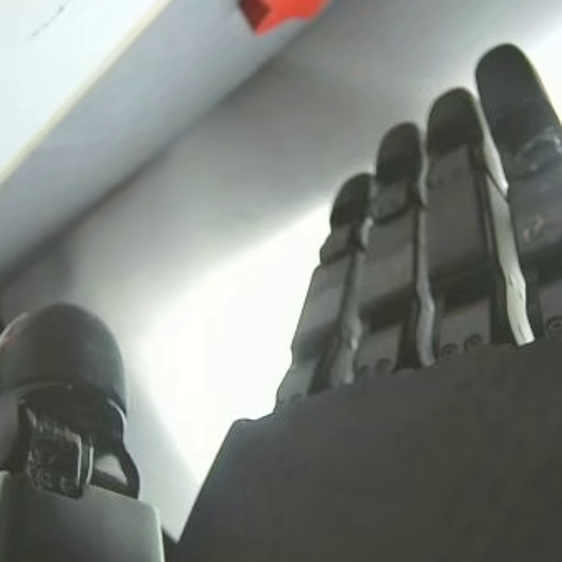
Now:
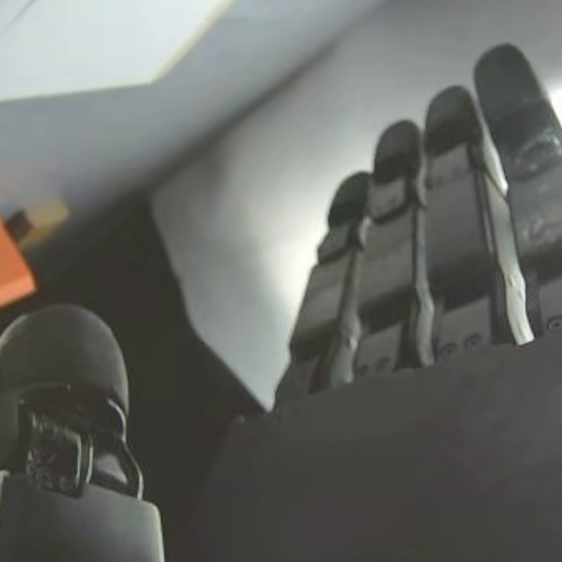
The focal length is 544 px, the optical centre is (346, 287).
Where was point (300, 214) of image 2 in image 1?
[151, 305]
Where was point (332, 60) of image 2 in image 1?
[166, 163]
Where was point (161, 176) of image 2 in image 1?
[6, 277]
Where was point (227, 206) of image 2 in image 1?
[79, 300]
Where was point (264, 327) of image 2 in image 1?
[129, 417]
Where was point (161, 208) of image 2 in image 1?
[10, 306]
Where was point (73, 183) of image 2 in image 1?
out of view
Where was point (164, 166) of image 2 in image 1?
[7, 268]
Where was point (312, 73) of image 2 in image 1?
[149, 175]
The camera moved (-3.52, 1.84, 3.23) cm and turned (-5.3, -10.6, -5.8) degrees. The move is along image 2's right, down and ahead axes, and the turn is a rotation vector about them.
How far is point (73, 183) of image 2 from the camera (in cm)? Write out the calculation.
In image 1: out of view, so can't triangulate
Depth by eye ≈ 37.5 cm
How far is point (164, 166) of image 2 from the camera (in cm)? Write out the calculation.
In image 1: (7, 268)
Lens distortion: small
With the camera's turn undone = (7, 268) rotated by (5.3, 10.6, 5.8) degrees = (137, 194)
Parallax in y = 194 - 166 = 28 px
Pixels from centre = 194 - 287 = -93 px
Depth = (focal length * move down - pixels from centre * move ahead) / parallax = (544 * 1.84 - (-93) * 3.23) / 28 = (1000.96 - (-300.39)) / 28 = 1301.35 / 28 = 46.5 cm
